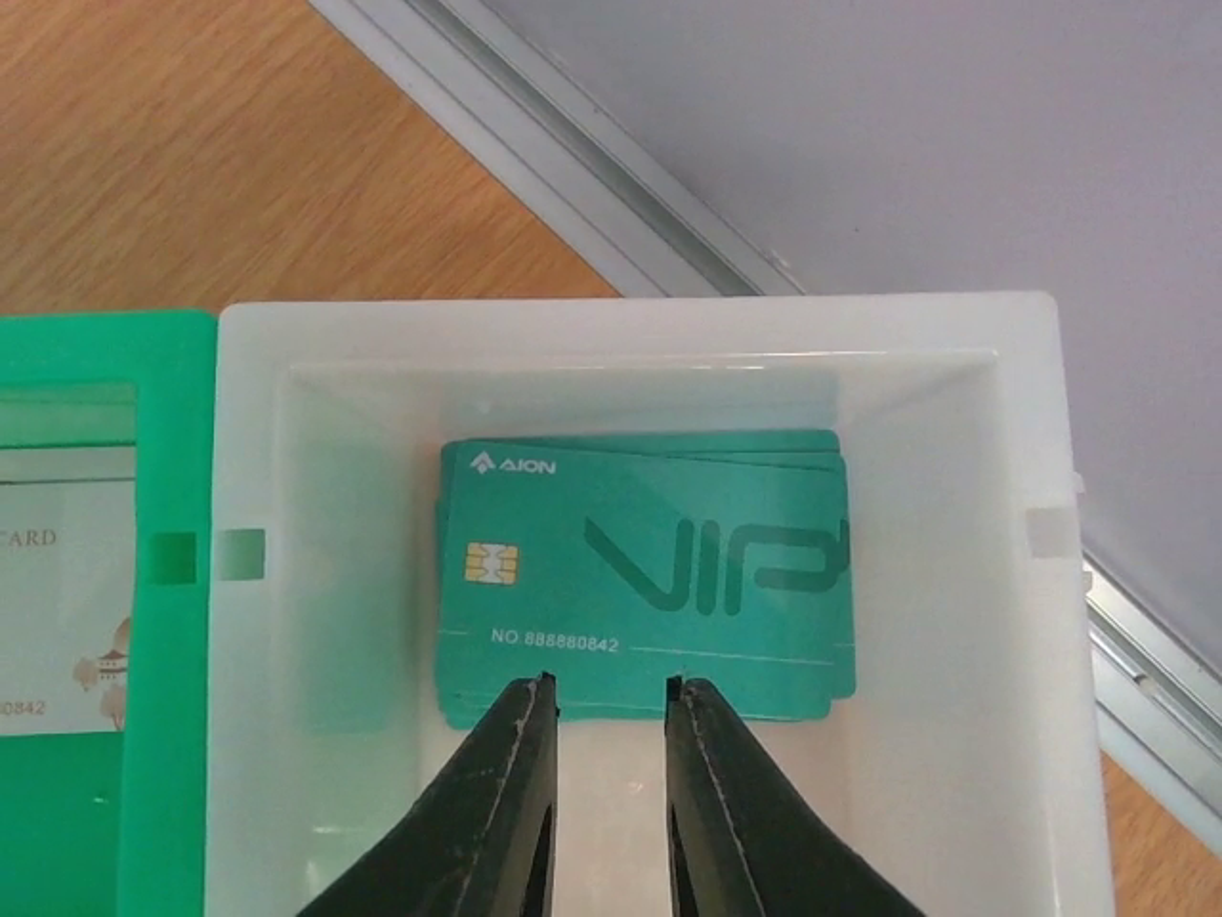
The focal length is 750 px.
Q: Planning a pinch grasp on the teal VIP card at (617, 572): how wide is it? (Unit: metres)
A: 0.056
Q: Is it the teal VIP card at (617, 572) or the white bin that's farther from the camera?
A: teal VIP card
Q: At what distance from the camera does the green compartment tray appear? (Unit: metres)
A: 0.104
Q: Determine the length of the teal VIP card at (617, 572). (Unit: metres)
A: 0.088
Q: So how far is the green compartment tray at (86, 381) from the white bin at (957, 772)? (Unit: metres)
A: 0.145
